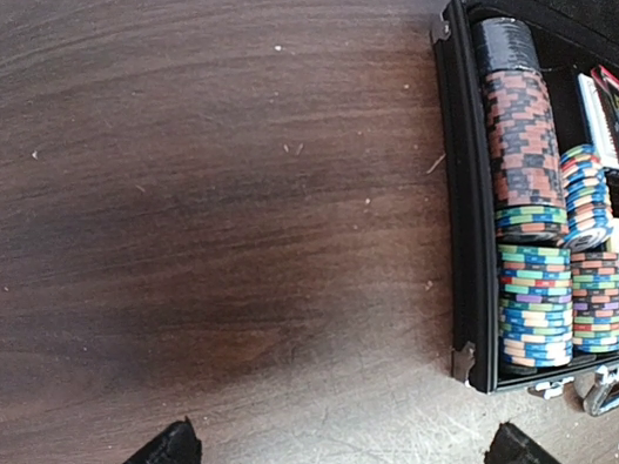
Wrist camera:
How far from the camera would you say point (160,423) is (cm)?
14.8 centimetres
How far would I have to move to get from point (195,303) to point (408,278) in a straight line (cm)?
9.7 centimetres
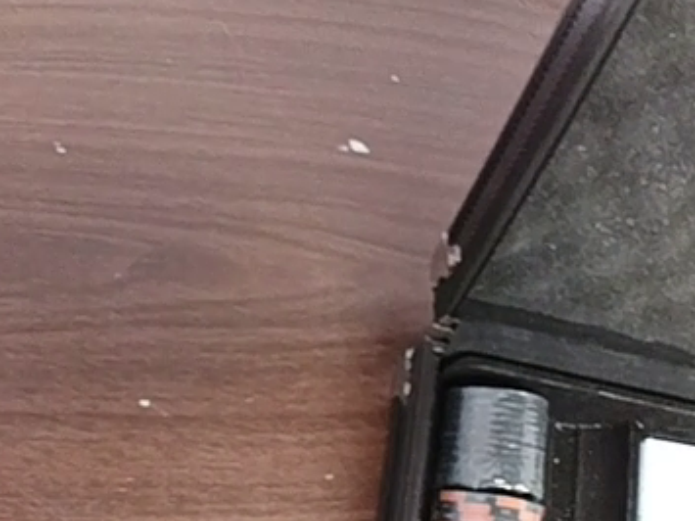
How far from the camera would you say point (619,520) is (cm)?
22.8 centimetres
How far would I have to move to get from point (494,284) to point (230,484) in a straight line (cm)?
11.4 centimetres
